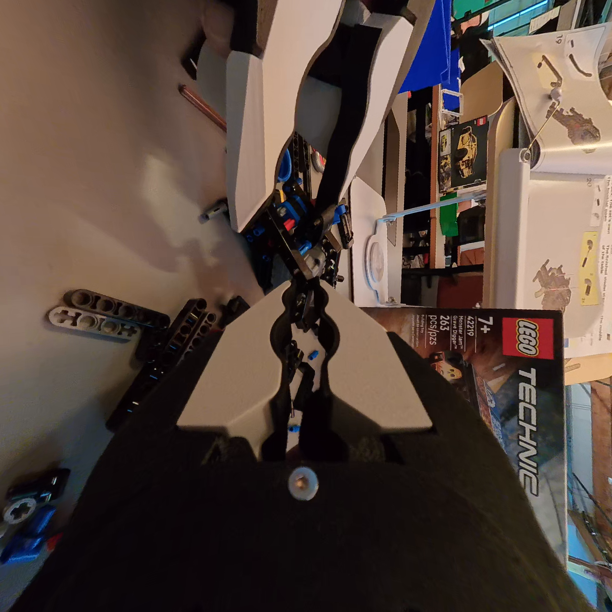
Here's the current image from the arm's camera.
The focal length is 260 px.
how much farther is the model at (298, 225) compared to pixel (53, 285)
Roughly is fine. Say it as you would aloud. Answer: Six centimetres.
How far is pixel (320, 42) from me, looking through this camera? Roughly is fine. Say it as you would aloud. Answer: Nine centimetres.
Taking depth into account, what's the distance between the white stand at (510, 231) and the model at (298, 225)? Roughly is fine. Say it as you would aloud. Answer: Twenty-five centimetres.
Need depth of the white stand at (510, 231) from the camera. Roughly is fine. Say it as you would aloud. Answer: Twenty-seven centimetres.
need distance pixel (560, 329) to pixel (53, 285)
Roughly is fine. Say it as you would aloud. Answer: Twenty-nine centimetres.
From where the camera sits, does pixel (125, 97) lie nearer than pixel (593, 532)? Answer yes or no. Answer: Yes.
